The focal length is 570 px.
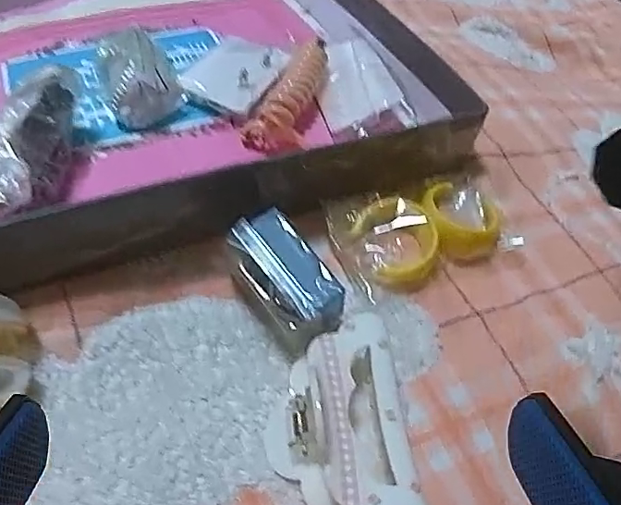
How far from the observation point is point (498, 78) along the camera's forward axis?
34.2 centimetres

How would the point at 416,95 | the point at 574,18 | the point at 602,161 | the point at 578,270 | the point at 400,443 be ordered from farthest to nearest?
1. the point at 574,18
2. the point at 416,95
3. the point at 578,270
4. the point at 400,443
5. the point at 602,161

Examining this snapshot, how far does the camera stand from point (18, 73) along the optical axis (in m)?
0.26

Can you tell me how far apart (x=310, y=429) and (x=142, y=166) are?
0.13 metres

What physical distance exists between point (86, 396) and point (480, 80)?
0.939 ft

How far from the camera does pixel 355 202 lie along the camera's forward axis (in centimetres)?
24.0

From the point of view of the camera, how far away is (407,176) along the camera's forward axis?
25.3 cm

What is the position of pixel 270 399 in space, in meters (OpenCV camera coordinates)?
(-0.013, 0.050, 0.190)

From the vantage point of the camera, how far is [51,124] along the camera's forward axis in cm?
20.5

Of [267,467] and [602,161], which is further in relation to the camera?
[267,467]

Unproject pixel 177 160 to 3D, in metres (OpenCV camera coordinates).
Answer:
(-0.058, -0.040, 0.242)

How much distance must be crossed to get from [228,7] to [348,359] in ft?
0.85

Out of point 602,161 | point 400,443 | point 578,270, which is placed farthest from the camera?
point 578,270

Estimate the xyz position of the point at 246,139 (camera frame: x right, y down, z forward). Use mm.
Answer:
(-29, -51, 253)

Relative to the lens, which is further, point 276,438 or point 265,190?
point 265,190

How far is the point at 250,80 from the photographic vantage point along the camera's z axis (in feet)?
0.89

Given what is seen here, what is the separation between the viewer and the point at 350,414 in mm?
169

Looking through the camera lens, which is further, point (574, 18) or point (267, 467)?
point (574, 18)

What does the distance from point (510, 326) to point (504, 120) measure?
13.8cm

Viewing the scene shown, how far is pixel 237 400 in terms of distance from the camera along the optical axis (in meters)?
0.19

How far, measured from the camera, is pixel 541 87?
34.9cm

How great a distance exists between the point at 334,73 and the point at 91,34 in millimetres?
140

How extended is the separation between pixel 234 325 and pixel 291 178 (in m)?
0.06
